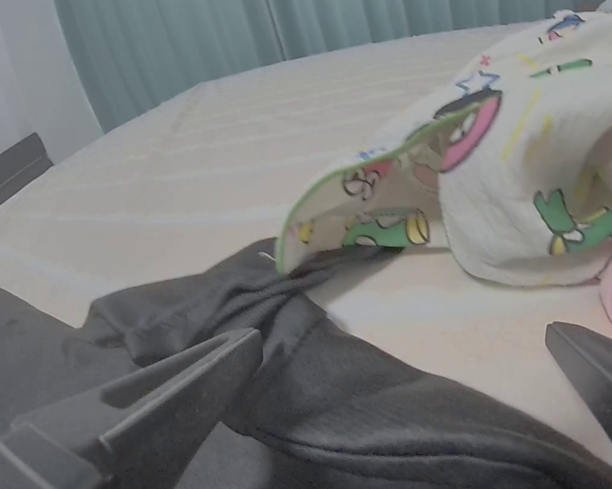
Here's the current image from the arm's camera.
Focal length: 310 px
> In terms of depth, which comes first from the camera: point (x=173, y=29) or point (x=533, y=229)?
point (x=533, y=229)
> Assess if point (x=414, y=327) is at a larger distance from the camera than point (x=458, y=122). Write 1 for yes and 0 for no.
1
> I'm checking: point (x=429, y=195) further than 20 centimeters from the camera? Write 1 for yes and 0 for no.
0
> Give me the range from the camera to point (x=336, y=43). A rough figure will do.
approx. 121 centimeters
